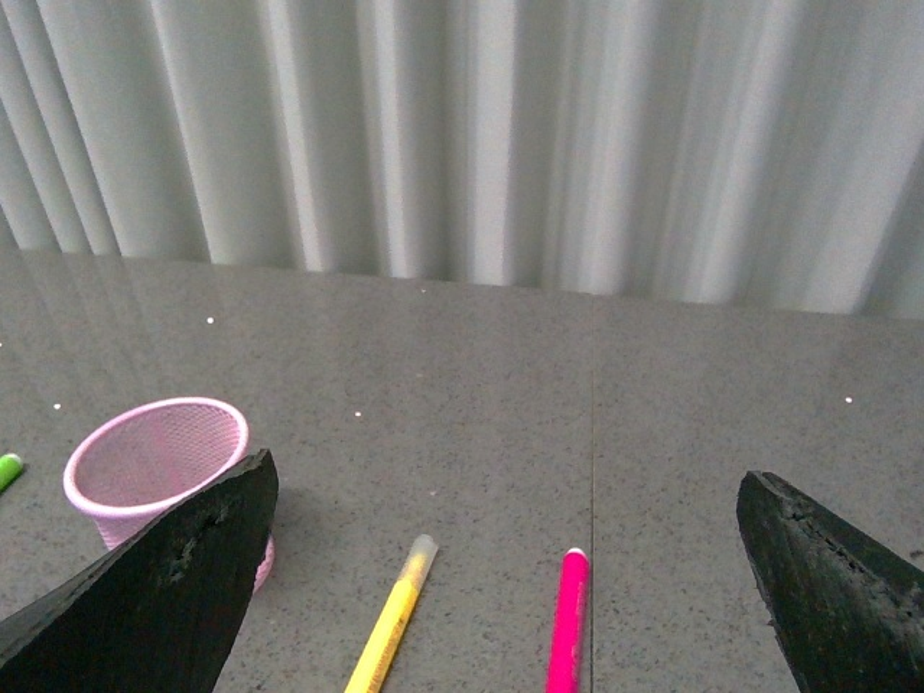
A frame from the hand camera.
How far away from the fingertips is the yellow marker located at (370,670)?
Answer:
about 237 mm
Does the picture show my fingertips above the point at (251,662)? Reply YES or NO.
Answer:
YES
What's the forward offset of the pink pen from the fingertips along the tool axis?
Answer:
about 152 mm
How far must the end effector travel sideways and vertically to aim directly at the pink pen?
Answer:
right: 58 mm; down: 212 mm
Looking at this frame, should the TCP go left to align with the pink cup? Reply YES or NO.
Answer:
YES
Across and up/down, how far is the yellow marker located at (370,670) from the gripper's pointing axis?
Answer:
left: 54 mm; down: 212 mm
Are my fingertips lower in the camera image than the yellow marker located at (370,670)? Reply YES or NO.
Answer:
NO
